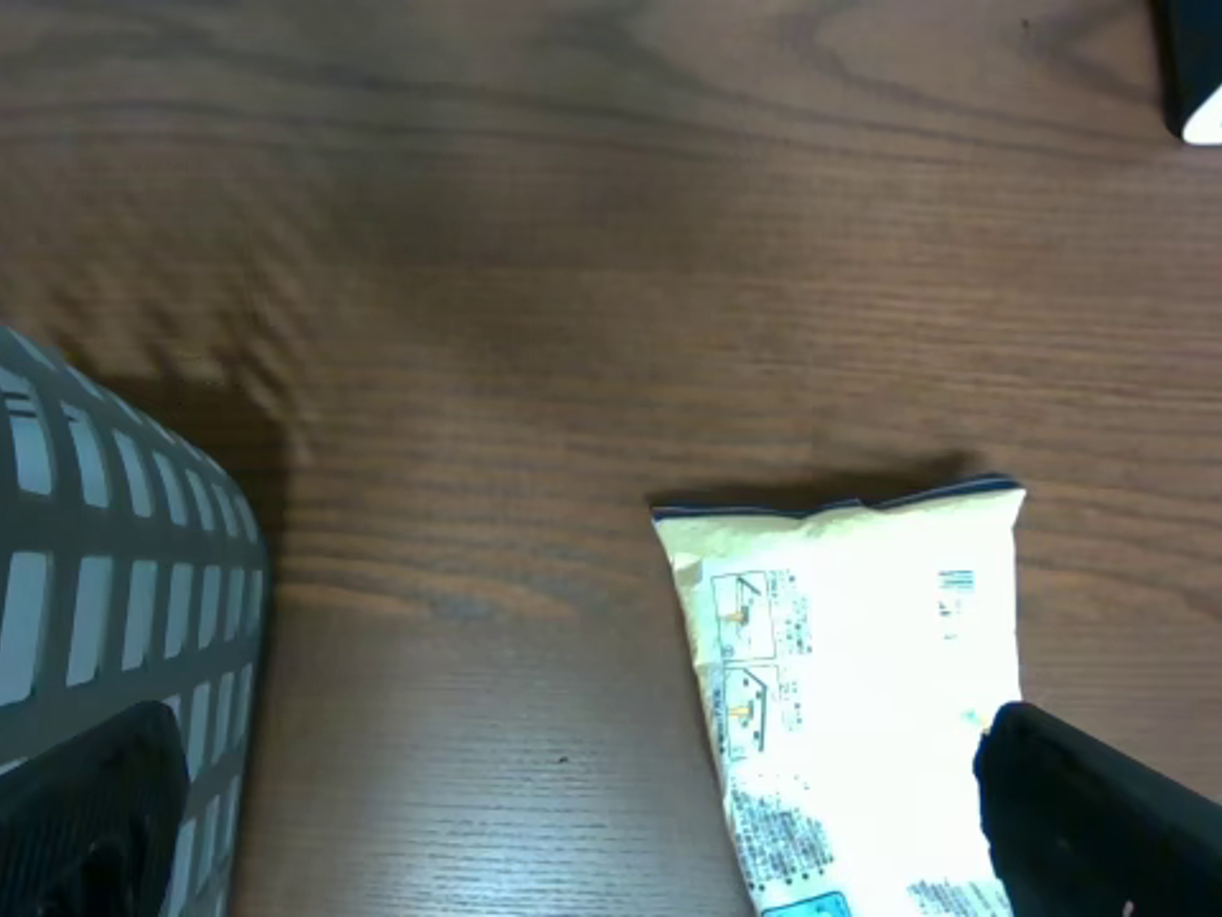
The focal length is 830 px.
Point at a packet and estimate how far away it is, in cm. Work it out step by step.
Pixel: (849, 599)
Opposite edges: (701, 696), (1019, 696)
Size in the image = 1019 - 701 = 318 px
Physical size: about 11.4 cm
Distance = focal length * physical size / size in the image = 830 * 11.4 / 318 = 29.8 cm
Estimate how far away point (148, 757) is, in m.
0.092
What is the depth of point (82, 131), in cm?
35.5
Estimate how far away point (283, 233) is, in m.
0.349
